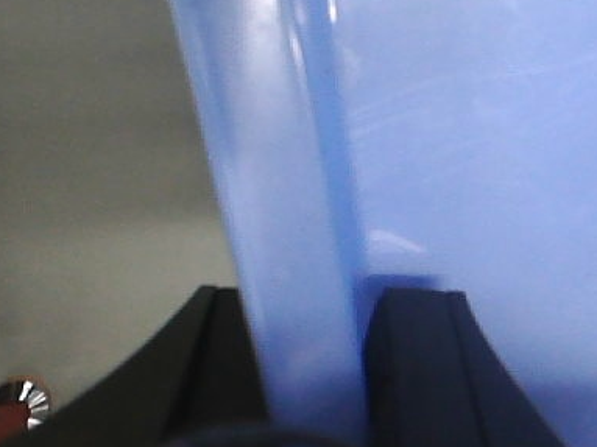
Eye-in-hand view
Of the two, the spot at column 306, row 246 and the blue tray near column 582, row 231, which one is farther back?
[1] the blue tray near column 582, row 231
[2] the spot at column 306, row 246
1
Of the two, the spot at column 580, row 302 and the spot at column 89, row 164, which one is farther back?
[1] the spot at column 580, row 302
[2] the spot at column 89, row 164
2
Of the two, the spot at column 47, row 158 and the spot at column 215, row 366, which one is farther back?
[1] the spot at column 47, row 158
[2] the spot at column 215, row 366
1
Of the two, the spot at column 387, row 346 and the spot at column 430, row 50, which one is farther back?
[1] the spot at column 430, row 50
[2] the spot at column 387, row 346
1
